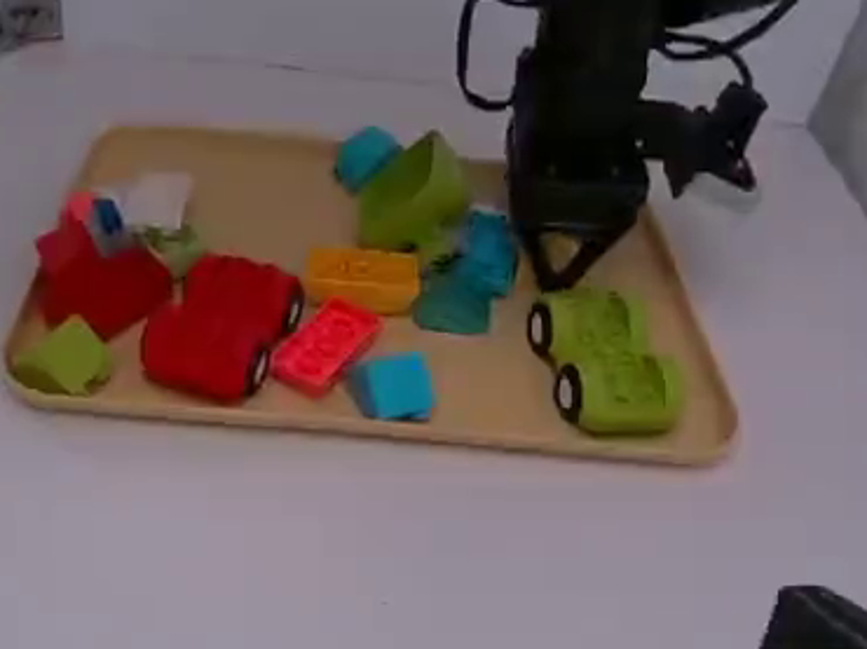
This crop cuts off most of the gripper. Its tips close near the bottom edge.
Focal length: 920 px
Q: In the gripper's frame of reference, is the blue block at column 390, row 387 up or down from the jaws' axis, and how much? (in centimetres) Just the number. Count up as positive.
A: -16.0
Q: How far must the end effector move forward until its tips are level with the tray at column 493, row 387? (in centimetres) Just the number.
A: 34.8
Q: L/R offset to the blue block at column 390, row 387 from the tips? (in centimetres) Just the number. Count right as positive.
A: +3.1
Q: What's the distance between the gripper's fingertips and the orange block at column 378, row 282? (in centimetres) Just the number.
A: 41.9
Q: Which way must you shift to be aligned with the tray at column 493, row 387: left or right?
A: right
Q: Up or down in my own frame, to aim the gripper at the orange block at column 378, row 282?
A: down
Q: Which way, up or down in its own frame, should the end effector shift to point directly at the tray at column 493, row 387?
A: down
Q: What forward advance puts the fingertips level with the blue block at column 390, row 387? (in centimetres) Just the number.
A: 31.8
